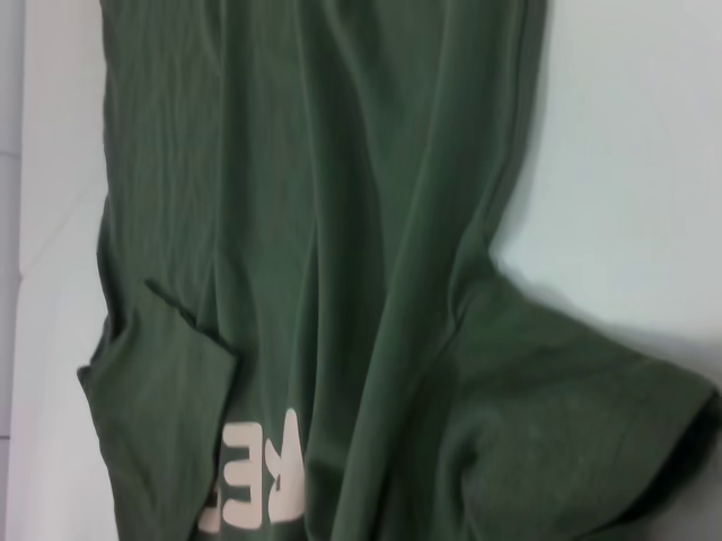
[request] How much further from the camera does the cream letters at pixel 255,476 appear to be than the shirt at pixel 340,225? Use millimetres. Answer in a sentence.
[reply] My estimate is 57 millimeters.
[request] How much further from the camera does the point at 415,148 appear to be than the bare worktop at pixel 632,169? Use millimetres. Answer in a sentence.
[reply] My estimate is 78 millimeters.
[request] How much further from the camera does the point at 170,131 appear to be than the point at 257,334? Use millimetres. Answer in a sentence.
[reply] My estimate is 138 millimeters.
